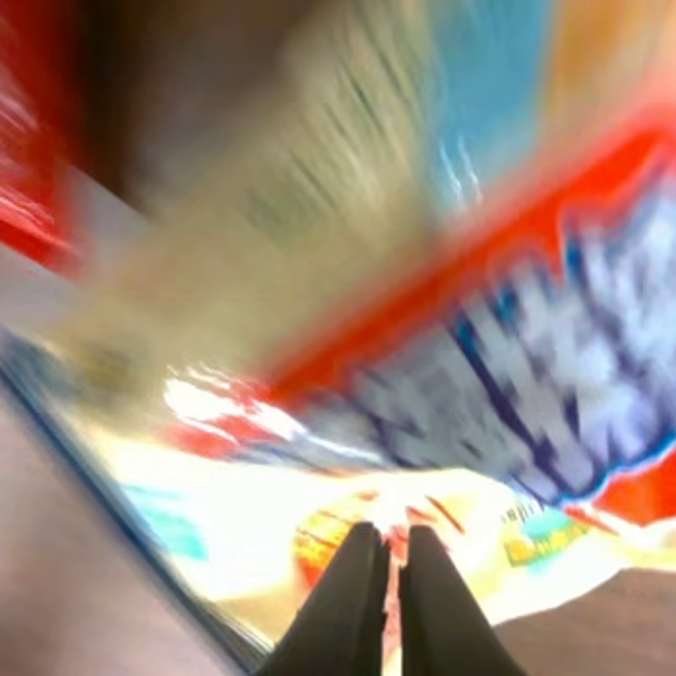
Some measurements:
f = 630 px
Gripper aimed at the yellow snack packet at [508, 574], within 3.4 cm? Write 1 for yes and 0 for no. 0
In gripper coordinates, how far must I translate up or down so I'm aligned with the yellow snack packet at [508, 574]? down by 4.7 cm
